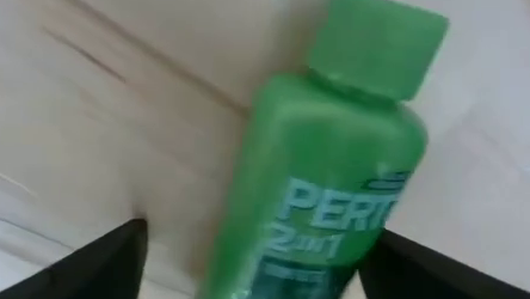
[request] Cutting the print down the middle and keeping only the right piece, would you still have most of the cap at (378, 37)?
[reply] yes
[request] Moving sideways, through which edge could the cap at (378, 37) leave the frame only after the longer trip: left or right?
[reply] left
